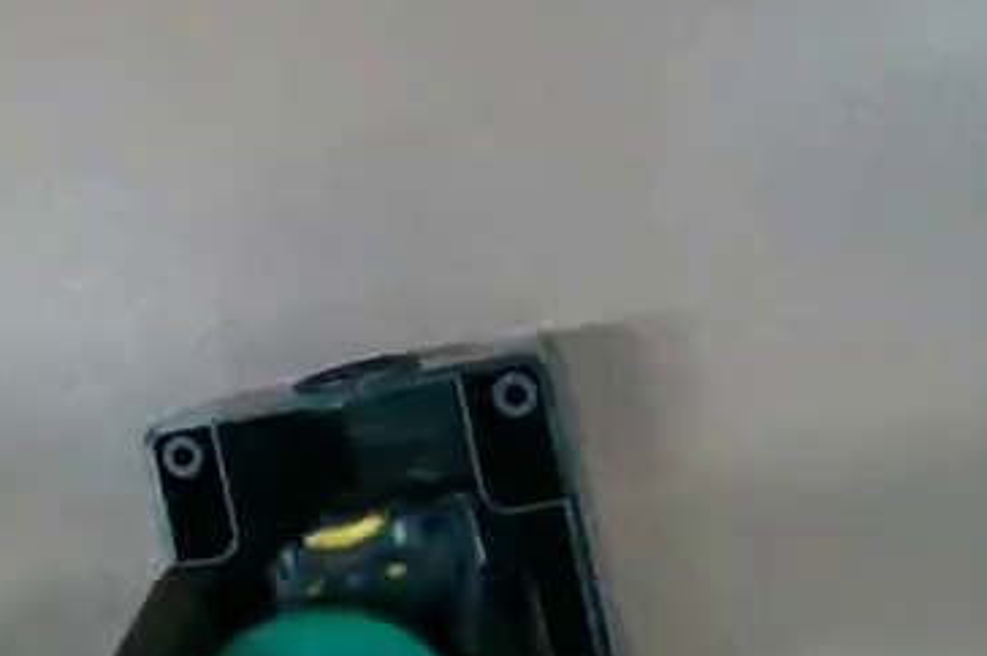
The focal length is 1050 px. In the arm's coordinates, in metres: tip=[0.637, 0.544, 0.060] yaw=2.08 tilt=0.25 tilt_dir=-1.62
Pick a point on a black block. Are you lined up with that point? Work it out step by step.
Black block: pixel (549, 535)
Going straight down, the gripper lands at: (352, 605)
Offset right in the image ≈ 0.028 m
Offset up in the image ≈ 0.006 m
Image right, in the arm's axes = (cos(yaw), sin(yaw)) = (cos(2.08), sin(2.08)) = (-0.487, 0.873)
Image up, in the arm's axes = (-sin(yaw), cos(yaw)) = (-0.873, -0.487)
Move = offset right × image right + offset up × image up = 0.028 × (-0.487, 0.873) + 0.006 × (-0.873, -0.487) = (-0.019, 0.022) m
Goal = tip + move = (0.637, 0.544) + (-0.019, 0.022) = (0.618, 0.566) m
Distance to move = √((-0.019)² + 0.022²) = 0.029 m
Lined up (within 0.02 m)? 0.029 ≥ 0.02, so no
